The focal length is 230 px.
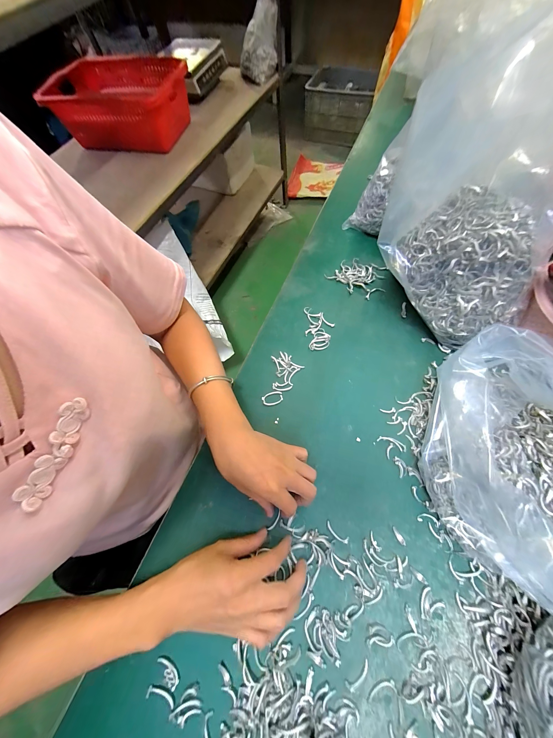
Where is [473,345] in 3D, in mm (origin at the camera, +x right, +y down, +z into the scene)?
(202, -24, 239)

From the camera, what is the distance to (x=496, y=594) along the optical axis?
25.0 centimetres

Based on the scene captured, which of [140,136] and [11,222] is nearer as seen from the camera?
[11,222]

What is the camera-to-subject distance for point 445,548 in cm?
27.0

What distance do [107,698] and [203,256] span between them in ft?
4.311

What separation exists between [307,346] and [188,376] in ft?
0.611

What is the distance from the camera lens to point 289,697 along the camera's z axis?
0.741ft

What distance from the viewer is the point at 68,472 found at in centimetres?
17.0

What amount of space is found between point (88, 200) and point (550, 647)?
1.845 feet

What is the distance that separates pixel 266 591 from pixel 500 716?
243mm

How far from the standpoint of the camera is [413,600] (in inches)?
10.01

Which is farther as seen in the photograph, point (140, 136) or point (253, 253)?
point (253, 253)

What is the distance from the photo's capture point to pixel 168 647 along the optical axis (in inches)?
9.81

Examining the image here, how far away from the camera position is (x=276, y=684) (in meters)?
0.229

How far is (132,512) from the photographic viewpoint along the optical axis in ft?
0.990

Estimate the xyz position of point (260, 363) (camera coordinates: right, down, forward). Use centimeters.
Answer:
(-2.5, -0.9, 36.8)

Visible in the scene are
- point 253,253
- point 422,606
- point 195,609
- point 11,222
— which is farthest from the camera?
point 253,253

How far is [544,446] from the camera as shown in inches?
9.76

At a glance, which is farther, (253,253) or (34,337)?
(253,253)

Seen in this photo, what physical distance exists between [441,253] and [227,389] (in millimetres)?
345

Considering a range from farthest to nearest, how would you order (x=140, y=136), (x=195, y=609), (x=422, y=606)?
(x=140, y=136) → (x=422, y=606) → (x=195, y=609)

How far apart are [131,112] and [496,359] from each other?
1293mm

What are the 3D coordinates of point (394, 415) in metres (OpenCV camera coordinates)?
(0.166, 0.065, 0.328)
